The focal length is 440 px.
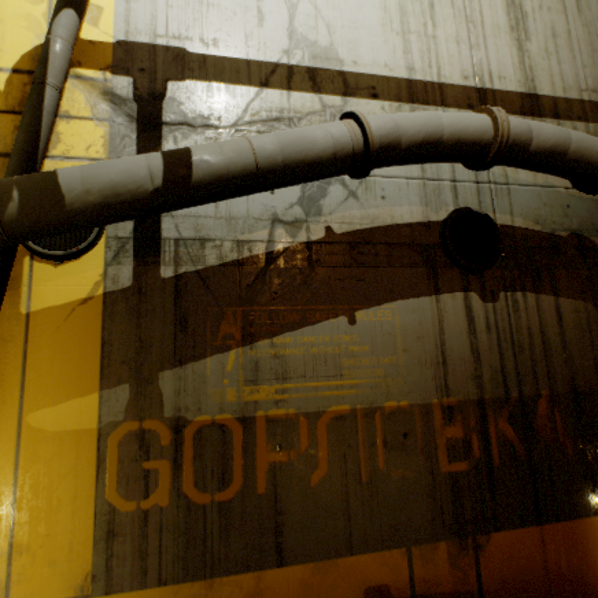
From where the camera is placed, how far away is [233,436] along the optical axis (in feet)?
14.5

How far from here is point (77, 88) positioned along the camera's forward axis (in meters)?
4.42

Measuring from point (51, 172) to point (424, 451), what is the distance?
4.52m

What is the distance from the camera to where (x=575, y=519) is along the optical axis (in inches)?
211

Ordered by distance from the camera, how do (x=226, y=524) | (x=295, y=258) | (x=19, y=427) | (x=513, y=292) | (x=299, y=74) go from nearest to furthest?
(x=19, y=427) → (x=226, y=524) → (x=295, y=258) → (x=299, y=74) → (x=513, y=292)

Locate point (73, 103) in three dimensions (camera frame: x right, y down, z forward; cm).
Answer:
(-238, -207, 439)

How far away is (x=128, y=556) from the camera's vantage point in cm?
406

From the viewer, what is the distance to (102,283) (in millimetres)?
4264

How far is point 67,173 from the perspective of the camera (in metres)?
3.18

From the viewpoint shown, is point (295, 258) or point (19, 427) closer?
point (19, 427)

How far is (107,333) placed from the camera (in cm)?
422

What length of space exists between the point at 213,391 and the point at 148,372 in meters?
0.66

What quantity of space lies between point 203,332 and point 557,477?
4.41m

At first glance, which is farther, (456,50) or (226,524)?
(456,50)

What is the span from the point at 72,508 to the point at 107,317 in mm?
1700

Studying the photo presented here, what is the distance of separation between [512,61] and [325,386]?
529 centimetres

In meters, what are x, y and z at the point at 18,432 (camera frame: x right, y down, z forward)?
(-2.51, 1.18, 3.93)

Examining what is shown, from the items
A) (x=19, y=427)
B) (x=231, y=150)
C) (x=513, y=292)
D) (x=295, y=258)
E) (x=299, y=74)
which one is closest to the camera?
(x=231, y=150)

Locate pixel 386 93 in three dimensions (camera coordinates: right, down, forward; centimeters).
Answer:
(111, -263, 546)

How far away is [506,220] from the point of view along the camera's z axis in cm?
570

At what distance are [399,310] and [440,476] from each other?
6.00 ft

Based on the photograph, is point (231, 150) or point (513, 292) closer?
point (231, 150)

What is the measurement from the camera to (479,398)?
17.2ft
